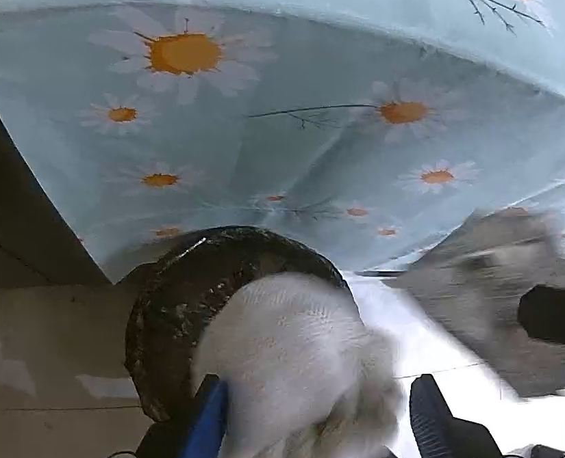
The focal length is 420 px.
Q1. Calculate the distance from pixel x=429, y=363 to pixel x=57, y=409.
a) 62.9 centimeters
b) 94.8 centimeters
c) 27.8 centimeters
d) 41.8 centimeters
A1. b

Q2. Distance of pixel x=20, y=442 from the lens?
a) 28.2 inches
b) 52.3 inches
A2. a

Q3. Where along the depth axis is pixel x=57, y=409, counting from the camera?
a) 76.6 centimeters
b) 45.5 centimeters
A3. a

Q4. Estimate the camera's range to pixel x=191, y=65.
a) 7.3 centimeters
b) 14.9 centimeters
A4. b

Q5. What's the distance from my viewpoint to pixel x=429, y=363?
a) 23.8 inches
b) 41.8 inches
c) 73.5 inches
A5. b

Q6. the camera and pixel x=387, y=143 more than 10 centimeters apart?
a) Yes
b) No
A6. a

